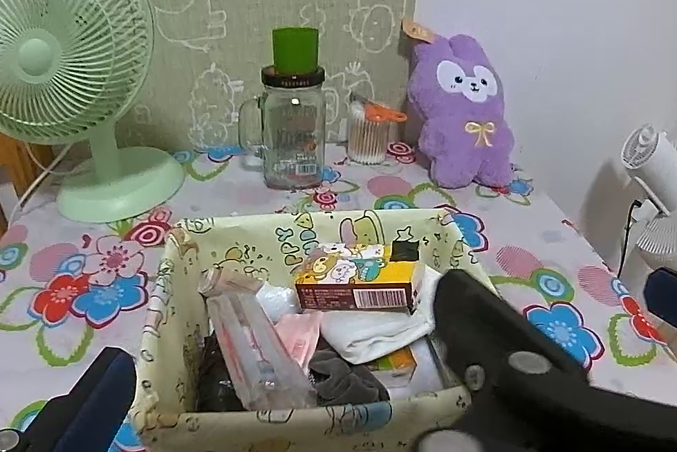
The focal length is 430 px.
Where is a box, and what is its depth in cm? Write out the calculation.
Pixel: (336, 278)
Opposite edges: (294, 275), (422, 275)
Size in pixels = 422 − 294 = 128 px
True size ≈ 7.8 cm
Distance = focal length × true size / size in pixels = 430 × 7.8 / 128 = 26.2 cm
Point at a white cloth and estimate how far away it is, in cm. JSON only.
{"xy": [363, 337], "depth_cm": 23.6}
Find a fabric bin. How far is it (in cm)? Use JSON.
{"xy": [348, 444], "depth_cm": 18.5}
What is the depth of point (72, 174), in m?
0.519
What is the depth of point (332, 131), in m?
0.631
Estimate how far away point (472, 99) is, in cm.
49.8
